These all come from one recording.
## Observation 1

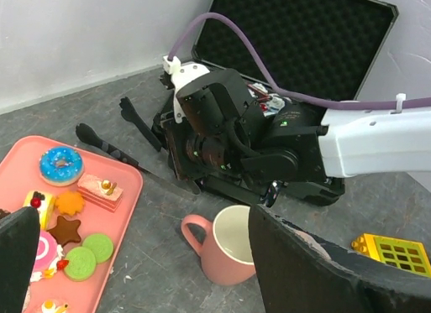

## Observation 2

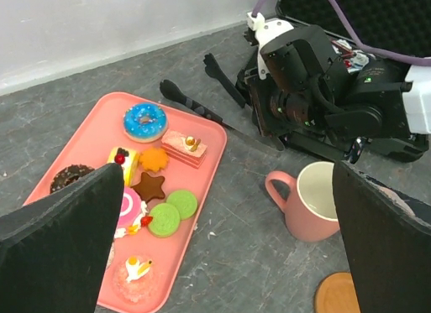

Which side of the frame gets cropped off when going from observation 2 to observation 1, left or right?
left
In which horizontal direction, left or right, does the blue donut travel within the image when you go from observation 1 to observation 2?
right
